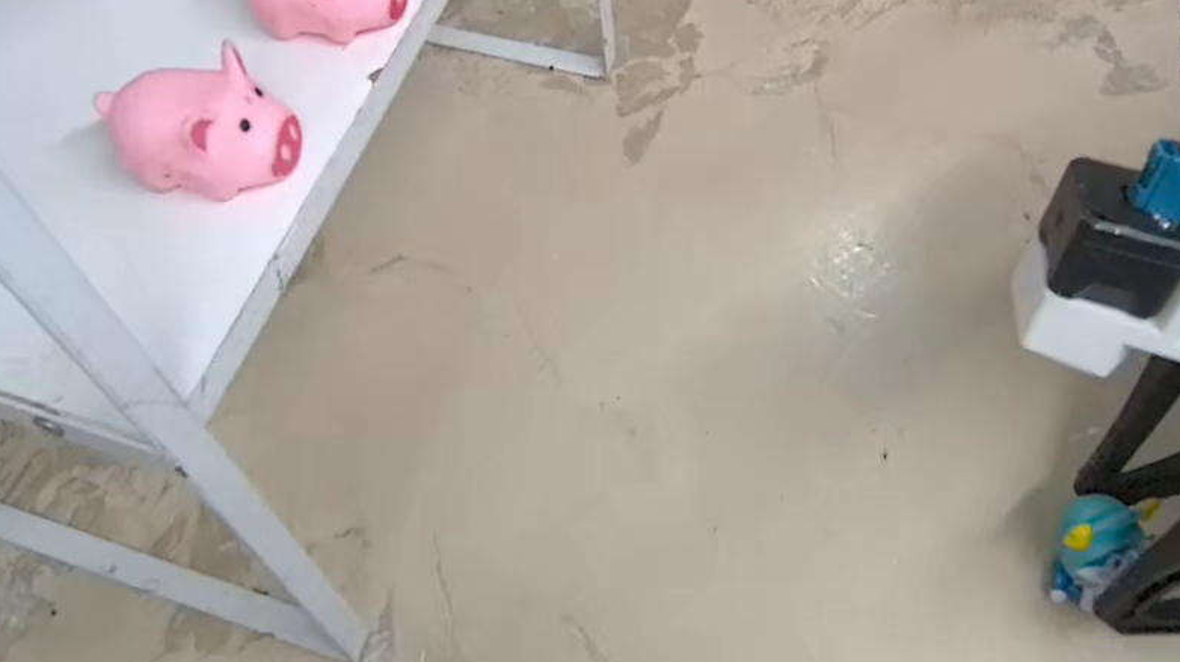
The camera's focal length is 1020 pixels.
> From which side should air be blown at the pink pigs seen at (204,131) to move it away from the photo's middle, right or left?
right
> Starting from the middle of the photo, should the arm slide left or right to touch the pink pigs seen at (204,131)?
left
